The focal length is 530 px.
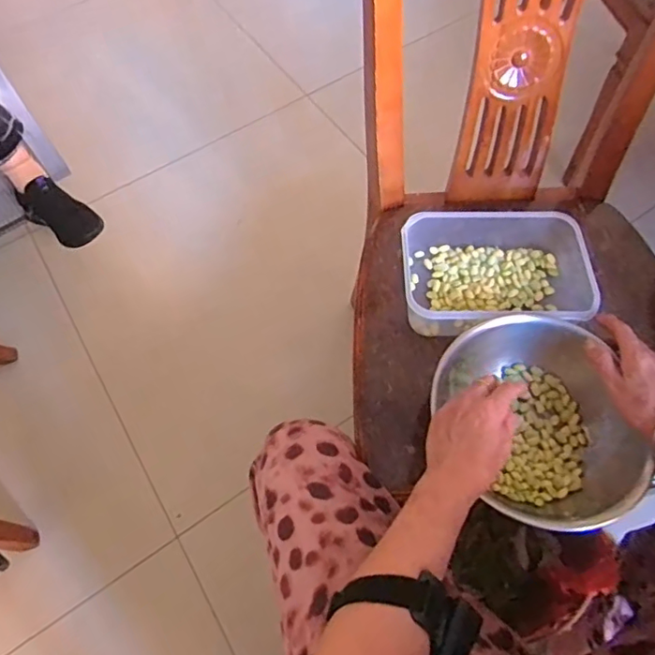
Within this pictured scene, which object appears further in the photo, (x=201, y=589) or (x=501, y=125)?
(x=201, y=589)

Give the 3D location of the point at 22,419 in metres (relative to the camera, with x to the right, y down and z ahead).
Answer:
(-0.623, 0.185, 1.094)

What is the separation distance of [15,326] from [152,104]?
29.05 inches

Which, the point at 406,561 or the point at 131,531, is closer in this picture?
the point at 406,561

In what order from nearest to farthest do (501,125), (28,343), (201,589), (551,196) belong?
(501,125) → (551,196) → (201,589) → (28,343)

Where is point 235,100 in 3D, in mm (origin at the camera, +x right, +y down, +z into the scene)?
(-274, -678, 1526)

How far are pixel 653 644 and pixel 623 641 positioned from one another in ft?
0.083

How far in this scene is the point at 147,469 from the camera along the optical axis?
104.5 cm

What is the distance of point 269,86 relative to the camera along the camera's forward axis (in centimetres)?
155.6

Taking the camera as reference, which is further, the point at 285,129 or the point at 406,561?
the point at 285,129

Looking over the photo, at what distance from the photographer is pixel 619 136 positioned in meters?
0.708

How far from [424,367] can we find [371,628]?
0.323m

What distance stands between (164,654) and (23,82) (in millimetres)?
1465

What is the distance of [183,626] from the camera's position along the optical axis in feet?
3.038

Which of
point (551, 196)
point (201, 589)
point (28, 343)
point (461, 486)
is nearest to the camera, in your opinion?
point (461, 486)

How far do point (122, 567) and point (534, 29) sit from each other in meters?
1.046

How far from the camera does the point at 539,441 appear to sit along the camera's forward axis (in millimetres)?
592

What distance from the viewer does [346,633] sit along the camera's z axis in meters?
0.372

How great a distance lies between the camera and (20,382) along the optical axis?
112.4 cm

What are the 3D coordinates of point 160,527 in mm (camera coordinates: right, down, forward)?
(-304, 360, 993)

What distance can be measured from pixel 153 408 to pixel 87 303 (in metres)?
0.308

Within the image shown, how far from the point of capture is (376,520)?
532mm

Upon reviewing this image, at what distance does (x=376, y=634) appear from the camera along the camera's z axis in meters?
0.380
